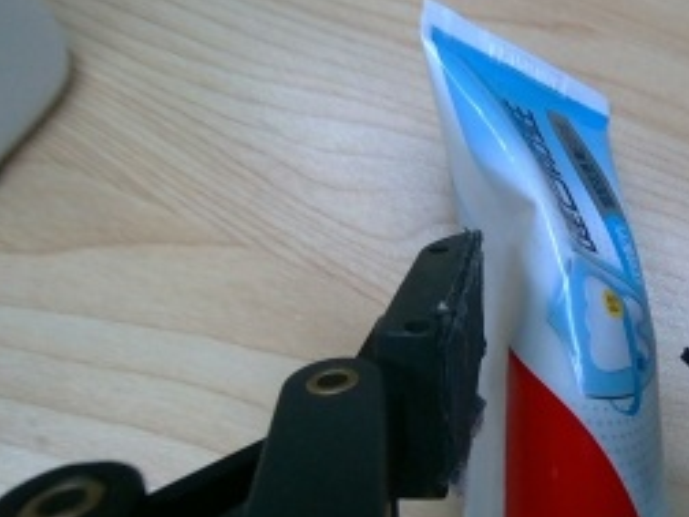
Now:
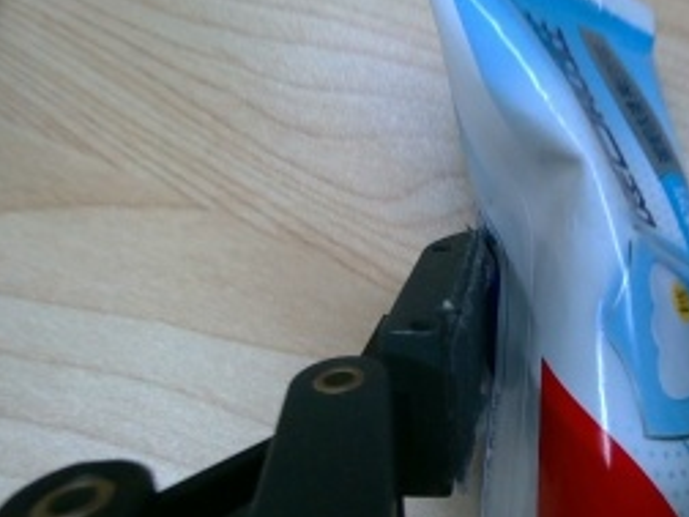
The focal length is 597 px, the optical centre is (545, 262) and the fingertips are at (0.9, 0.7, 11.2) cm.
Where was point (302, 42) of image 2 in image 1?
[328, 117]
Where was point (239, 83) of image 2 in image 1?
[277, 148]
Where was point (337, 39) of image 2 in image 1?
[356, 115]
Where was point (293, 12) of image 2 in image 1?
[321, 93]
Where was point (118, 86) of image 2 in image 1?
[179, 149]
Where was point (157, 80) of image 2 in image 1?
[210, 145]
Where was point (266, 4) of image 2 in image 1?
[300, 87]
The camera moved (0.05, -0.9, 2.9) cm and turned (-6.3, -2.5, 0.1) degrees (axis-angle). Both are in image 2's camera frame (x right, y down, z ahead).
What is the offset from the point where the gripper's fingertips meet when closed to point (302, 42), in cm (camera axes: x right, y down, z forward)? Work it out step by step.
In image 1: (328, 117)
Lens distortion: small
Without the rotation = (328, 117) rotated by (6.3, 2.5, -0.1) degrees = (350, 48)
Shift in x = 350 − 302 = 48 px
Pixels from centre = 350 − 545 = -195 px
Depth = (focal length × move right − pixels from centre × move ahead) ÷ shift = (597 × 0.05 − (-195) × 2.9) ÷ 48 = (29.85 − (-565.5)) ÷ 48 = 595.35 ÷ 48 = 12.4 cm
Right of the camera = (x − centre x) × depth ÷ focal length = (302 − 545) × 12.4 ÷ 597 = -5.0 cm
Down from the camera = (y − centre y) × depth ÷ focal length = (42 − 262) × 12.4 ÷ 597 = -4.6 cm
Offset = (right, down, depth) − fingertips = (-5.0, -4.6, 12.4) − (0.9, 0.7, 11.2) = (-5.9, -5.3, 1.2) cm
Between the fingers? no
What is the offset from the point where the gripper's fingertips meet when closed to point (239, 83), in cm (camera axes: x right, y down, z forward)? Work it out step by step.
In image 1: (277, 148)
Lens distortion: small
Without the rotation = (277, 148) rotated by (6.3, 2.5, -0.1) degrees = (301, 81)
Shift in x = 301 − 239 = 62 px
Pixels from centre = 301 − 545 = -244 px
Depth = (focal length × move right − pixels from centre × move ahead) ÷ shift = (597 × 0.05 − (-244) × 2.9) ÷ 62 = (29.85 − (-707.6)) ÷ 62 = 737.45 ÷ 62 = 11.9 cm
Right of the camera = (x − centre x) × depth ÷ focal length = (239 − 545) × 11.9 ÷ 597 = -6.1 cm
Down from the camera = (y − centre y) × depth ÷ focal length = (83 − 262) × 11.9 ÷ 597 = -3.6 cm
Offset = (right, down, depth) − fingertips = (-6.1, -3.6, 11.9) − (0.9, 0.7, 11.2) = (-7.0, -4.3, 0.7) cm
Between the fingers? no
